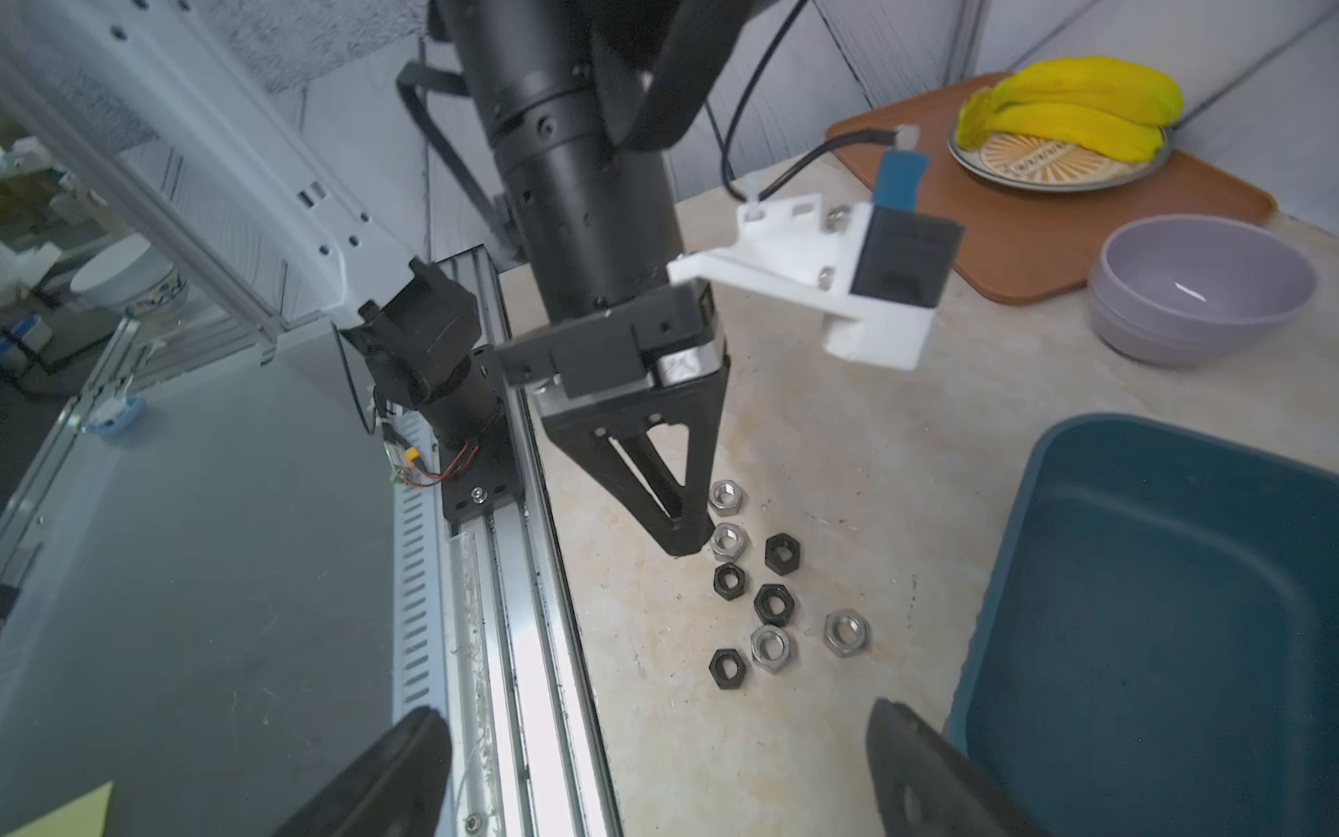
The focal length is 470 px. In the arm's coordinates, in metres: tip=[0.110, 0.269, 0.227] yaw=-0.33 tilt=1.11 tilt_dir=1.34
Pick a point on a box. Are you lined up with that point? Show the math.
Box: at (1158, 614)
Spot straight below the gripper: (737, 784)
Error right in the picture ~ 0.246 m
Error up in the picture ~ 0.075 m
Picture right, in the arm's axes = (cos(yaw), sin(yaw)) = (cos(-0.33), sin(-0.33)) = (0.946, -0.324)
Picture up, in the arm's axes = (-sin(yaw), cos(yaw)) = (0.324, 0.946)
Move = error right * picture right + error up * picture up = 0.246 * (0.946, -0.324) + 0.075 * (0.324, 0.946) = (0.257, -0.009) m
Goal = tip + move = (0.110, 0.269) + (0.257, -0.009) = (0.367, 0.260) m
Distance to move = sqrt(0.257**2 + (-0.009)**2) = 0.257 m
Lined up (within 0.02 m)? 0.257 >= 0.02, so no
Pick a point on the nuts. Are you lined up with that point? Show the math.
Nuts: at (774, 602)
Spot straight below the gripper: (737, 784)
Error right in the picture ~ 0.033 m
Error up in the picture ~ 0.095 m
Picture right, in the arm's axes = (cos(yaw), sin(yaw)) = (cos(-0.33), sin(-0.33)) = (0.946, -0.324)
Picture up, in the arm's axes = (-sin(yaw), cos(yaw)) = (0.324, 0.946)
Move = error right * picture right + error up * picture up = 0.033 * (0.946, -0.324) + 0.095 * (0.324, 0.946) = (0.062, 0.079) m
Goal = tip + move = (0.110, 0.269) + (0.062, 0.079) = (0.172, 0.348) m
Distance to move = sqrt(0.062**2 + 0.079**2) = 0.100 m
Lined up (within 0.02 m)? 0.100 >= 0.02, so no
